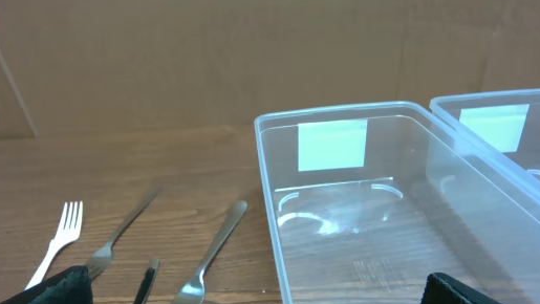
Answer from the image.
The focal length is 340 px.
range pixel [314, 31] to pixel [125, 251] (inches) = 16.7
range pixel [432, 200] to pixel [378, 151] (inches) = 3.2
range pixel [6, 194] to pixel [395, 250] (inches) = 19.8
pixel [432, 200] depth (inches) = 15.3
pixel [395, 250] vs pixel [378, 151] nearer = pixel [395, 250]
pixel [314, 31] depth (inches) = 21.8
